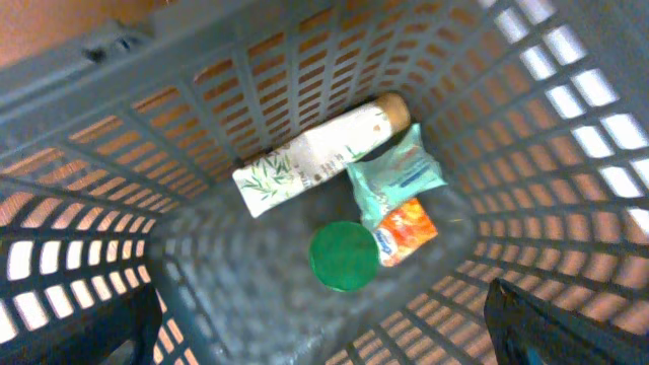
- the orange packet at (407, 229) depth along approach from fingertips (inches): 9.6
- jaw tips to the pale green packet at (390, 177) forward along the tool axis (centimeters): 26.3
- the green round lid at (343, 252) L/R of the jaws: right
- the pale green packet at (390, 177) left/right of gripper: right
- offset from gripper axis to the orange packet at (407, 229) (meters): right by 0.094, down by 0.142
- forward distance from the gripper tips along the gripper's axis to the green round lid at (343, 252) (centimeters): 17.9
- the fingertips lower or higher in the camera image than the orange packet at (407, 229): lower
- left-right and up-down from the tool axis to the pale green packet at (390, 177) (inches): right by 2.9, down by 3.4
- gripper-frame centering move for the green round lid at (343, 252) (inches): right by 0.7, down by 4.9
